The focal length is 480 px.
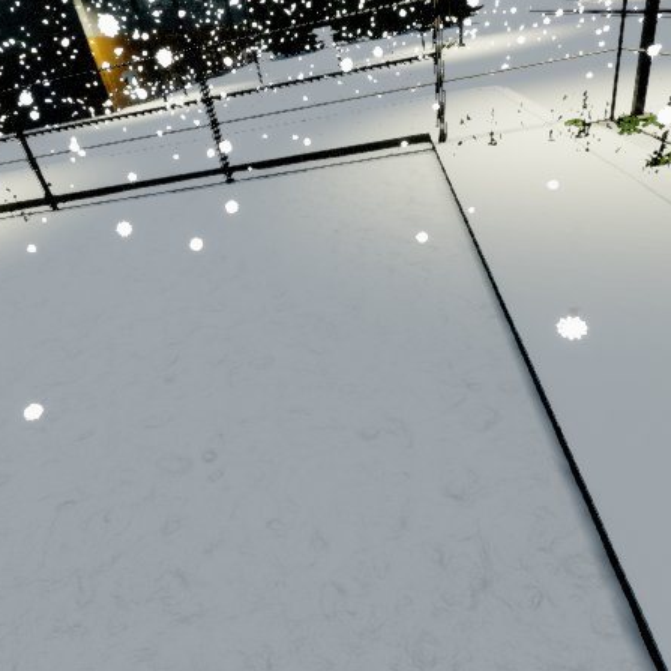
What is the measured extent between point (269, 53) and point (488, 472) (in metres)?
86.9

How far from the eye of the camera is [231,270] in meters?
7.29

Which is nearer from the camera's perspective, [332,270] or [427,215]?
[332,270]

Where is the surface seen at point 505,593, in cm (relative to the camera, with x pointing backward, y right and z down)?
(-293, 97, 147)

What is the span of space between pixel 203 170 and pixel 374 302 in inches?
357

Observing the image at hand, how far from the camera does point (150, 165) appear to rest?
1459 cm

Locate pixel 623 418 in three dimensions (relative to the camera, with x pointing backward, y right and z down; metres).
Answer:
(-3.64, 2.08, 0.58)

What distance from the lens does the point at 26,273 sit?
28.7 feet

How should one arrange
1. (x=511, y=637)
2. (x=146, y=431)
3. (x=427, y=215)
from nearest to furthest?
1. (x=511, y=637)
2. (x=146, y=431)
3. (x=427, y=215)

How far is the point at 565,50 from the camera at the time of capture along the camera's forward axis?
2130 centimetres

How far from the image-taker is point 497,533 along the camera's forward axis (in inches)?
127

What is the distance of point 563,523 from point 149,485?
3.09 metres

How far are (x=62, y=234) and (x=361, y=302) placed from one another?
820 centimetres

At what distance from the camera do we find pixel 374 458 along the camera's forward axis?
3.88 metres

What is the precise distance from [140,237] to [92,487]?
648 centimetres

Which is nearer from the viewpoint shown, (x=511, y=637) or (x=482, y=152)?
(x=511, y=637)

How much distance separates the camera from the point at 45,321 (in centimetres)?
691

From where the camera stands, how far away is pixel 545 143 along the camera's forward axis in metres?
9.45

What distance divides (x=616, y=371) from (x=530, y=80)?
1644 centimetres

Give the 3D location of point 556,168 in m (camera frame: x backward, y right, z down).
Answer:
(-8.14, 3.73, -2.86)

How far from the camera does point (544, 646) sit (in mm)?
2694

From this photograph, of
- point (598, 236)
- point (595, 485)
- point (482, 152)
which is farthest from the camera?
point (482, 152)

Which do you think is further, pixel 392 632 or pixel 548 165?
pixel 548 165
